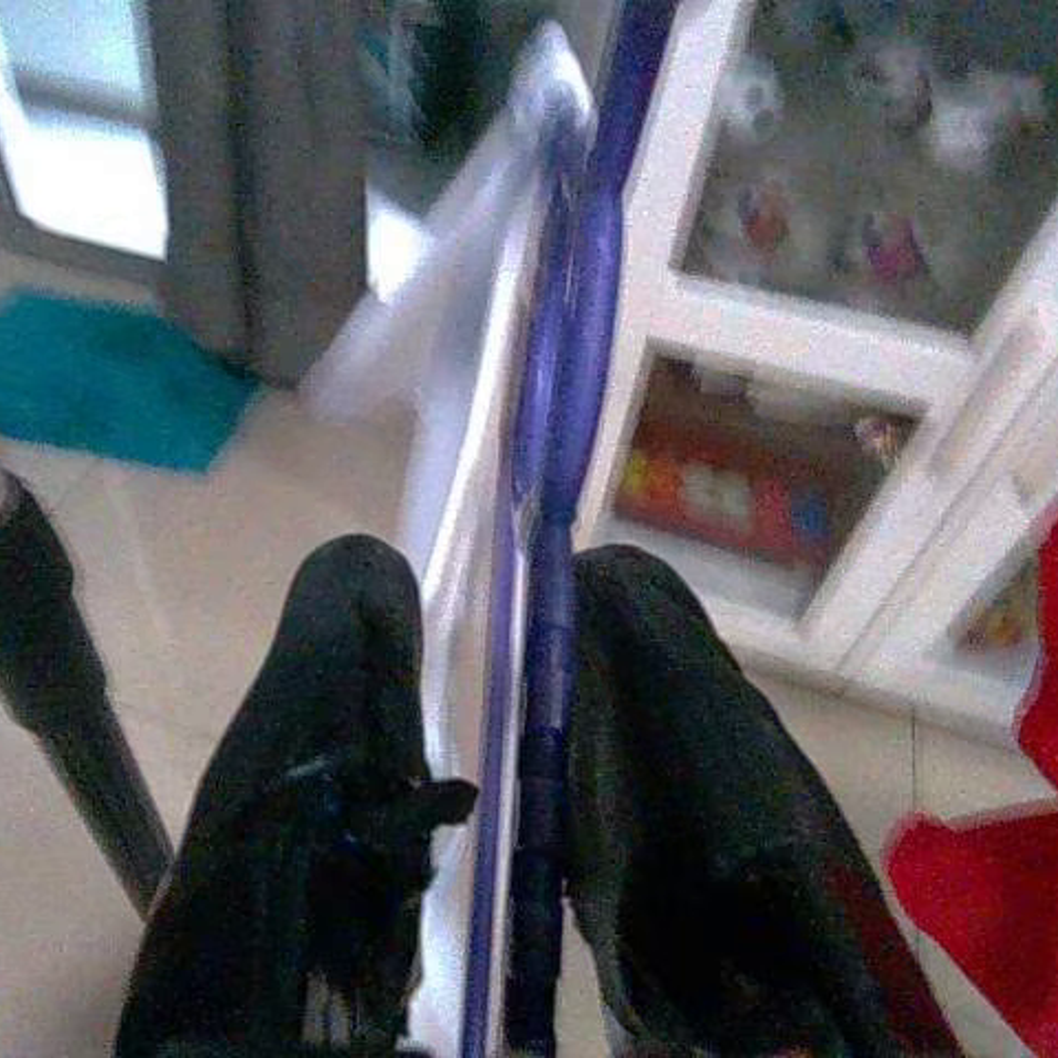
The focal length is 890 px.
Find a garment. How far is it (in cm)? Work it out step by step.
Location: (732, 876)
Endpoints: (571, 900), (818, 780)
Size in pixels = √((818 - 571)² + (900 - 780)²) = 275 px
Physical size ≈ 2.0 cm
Depth = focal length × physical size / size in pixels = 890 × 2.0 / 275 = 6.5 cm
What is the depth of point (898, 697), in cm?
89.3
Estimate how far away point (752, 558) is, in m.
0.923
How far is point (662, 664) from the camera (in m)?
0.071
